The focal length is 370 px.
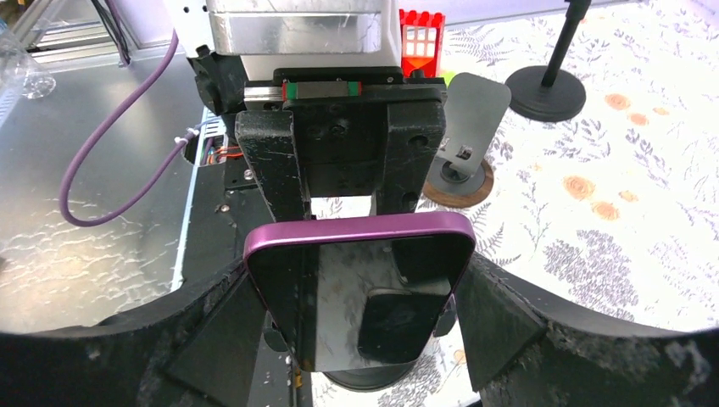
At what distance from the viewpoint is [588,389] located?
5.9 cm

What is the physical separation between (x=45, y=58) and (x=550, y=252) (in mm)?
937

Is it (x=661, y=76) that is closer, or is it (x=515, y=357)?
(x=515, y=357)

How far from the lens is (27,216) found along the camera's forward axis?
474mm

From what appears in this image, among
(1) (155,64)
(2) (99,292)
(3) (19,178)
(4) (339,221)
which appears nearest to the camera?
(4) (339,221)

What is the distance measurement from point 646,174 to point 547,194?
128 mm

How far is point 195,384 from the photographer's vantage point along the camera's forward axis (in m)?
0.081

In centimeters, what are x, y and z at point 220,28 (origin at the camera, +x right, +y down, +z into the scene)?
(-3.3, -4.2, 8.6)

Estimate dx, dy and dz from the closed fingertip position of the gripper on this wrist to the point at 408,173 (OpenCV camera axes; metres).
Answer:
(0.019, -0.032, 0.002)

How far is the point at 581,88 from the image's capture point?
20.34 inches

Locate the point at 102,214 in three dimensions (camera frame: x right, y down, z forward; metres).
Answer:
(-0.334, 0.009, 0.465)

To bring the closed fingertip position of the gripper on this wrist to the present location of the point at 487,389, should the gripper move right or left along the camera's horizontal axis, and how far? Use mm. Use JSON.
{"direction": "right", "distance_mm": 37}

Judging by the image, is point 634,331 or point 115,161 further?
point 115,161

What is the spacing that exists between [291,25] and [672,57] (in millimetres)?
723

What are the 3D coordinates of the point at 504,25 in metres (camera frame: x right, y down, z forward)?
(0.255, -0.328, 0.654)

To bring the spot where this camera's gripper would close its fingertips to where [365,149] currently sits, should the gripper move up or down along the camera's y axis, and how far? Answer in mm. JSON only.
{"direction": "up", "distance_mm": 42}

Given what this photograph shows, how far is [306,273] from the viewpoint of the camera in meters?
0.118

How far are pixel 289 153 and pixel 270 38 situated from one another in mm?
55

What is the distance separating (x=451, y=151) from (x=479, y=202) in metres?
0.077

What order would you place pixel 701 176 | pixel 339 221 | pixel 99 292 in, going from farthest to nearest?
pixel 701 176
pixel 99 292
pixel 339 221

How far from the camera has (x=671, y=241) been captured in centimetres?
39.0

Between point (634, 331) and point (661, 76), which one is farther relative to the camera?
point (661, 76)

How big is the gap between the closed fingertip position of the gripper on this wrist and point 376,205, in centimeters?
2.7

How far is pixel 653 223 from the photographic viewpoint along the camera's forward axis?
40.3 centimetres

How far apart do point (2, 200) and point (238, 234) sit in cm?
35.2

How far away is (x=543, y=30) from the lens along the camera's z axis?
2.083 feet

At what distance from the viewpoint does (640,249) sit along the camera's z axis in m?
0.386
